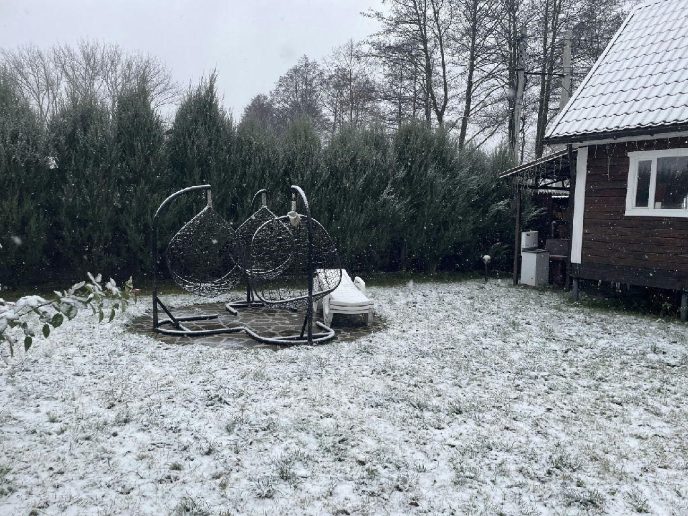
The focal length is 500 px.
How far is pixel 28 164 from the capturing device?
912 cm

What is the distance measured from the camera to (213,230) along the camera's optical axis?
9680 mm

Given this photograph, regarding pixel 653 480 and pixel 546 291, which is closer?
pixel 653 480

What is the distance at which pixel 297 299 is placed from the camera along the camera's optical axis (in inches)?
256

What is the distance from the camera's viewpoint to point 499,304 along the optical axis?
30.1 feet

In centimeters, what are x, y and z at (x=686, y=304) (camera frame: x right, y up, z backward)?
(534, -72, -783)

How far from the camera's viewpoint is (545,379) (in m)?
5.11

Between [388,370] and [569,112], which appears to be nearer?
[388,370]

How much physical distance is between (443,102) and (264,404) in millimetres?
17074

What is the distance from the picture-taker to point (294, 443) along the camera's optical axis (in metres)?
3.63

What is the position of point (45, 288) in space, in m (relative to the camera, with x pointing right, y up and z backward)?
(-5.66, -0.58, -9.52)

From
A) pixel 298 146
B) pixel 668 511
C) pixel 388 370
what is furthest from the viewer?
pixel 298 146

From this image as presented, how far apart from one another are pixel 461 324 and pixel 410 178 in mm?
5494

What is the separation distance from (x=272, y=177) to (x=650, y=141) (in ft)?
23.2

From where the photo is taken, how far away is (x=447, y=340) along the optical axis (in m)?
6.54

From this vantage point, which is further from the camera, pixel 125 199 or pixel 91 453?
pixel 125 199

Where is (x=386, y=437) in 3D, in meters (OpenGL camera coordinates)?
(0.32, -1.34, -3.75)

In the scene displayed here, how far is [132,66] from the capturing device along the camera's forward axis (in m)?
26.0

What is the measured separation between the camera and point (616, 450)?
3.61m

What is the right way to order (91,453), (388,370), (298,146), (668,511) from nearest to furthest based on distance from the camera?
1. (668,511)
2. (91,453)
3. (388,370)
4. (298,146)

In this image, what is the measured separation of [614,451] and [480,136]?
18644mm

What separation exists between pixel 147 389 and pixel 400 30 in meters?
17.0

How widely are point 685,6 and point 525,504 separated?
10.7 meters
